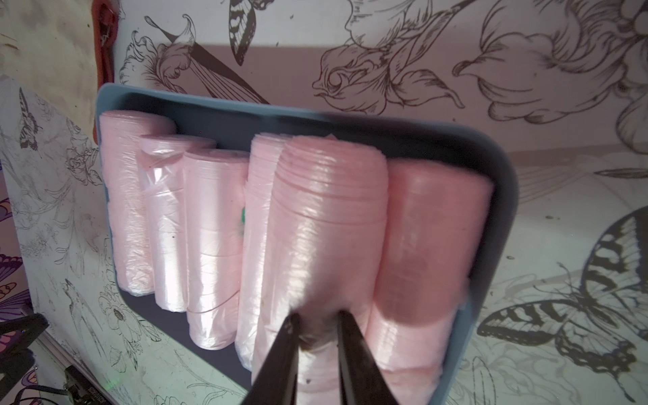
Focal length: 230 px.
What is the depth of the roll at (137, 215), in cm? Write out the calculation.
Actual span ~ 13.8 cm
Edge pixels: (137, 111), (137, 295)
Apparent span = 295 - 111 = 184 px
Distance = focal length * actual span / apparent span = 230 * 13.8 / 184 = 17.2 cm
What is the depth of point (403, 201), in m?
0.092
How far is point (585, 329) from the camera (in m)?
0.112
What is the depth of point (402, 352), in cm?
10.1
